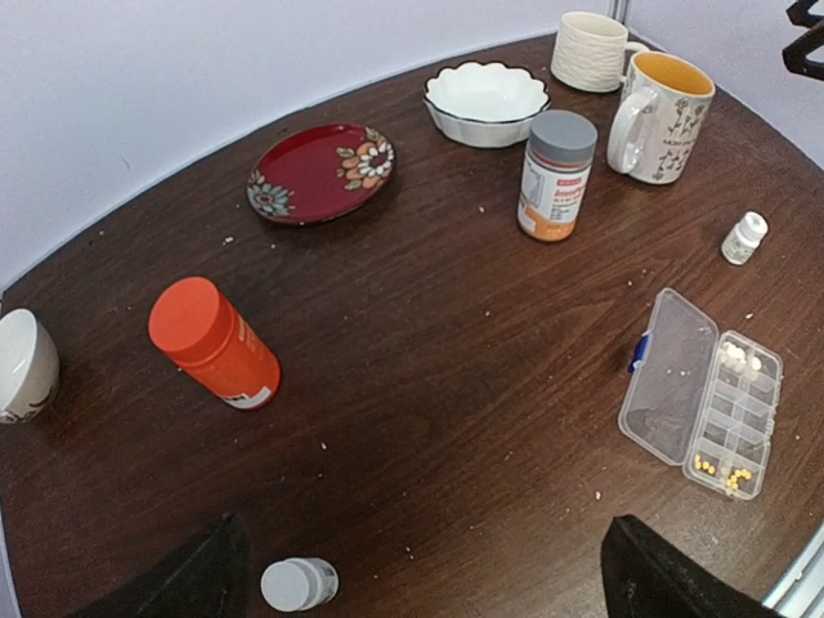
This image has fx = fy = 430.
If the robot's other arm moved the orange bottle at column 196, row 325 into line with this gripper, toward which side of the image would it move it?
right
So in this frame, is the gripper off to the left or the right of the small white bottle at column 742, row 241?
left
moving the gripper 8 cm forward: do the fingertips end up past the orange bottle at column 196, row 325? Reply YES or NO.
NO
